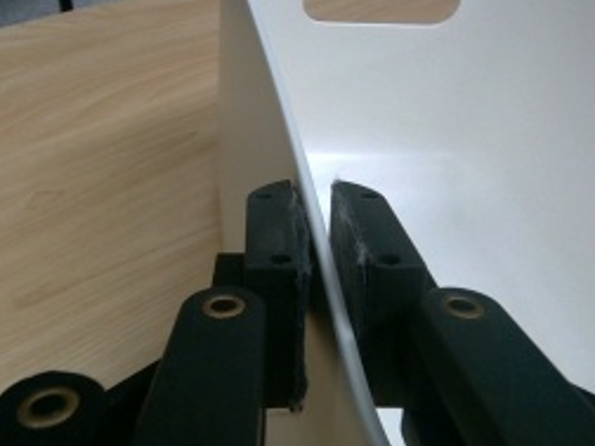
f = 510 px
I wonder if point (237,20) is further away from the camera than point (404,88). Nope.
Report the depth value at point (123,409). Reply in plain English. That's 0.063 meters.
Estimate how far from the lens point (414,407) is. Reply in plain English. 0.076 meters from the camera.
the depth at point (421,185)? Reply in plain English. Close to 0.305 meters.
